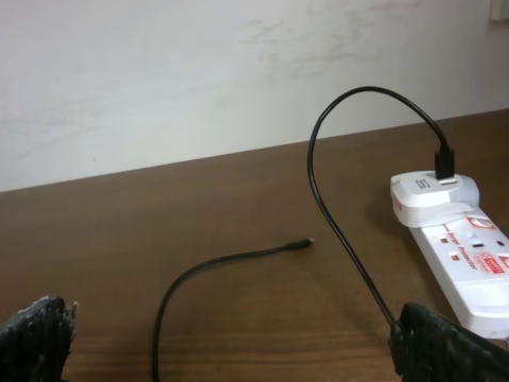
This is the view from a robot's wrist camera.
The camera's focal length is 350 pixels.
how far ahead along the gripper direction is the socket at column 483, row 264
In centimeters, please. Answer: Around 14.8 cm forward.
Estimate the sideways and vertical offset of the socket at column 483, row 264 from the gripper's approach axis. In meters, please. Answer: The gripper should go 0.193 m to the right and 0.093 m down.
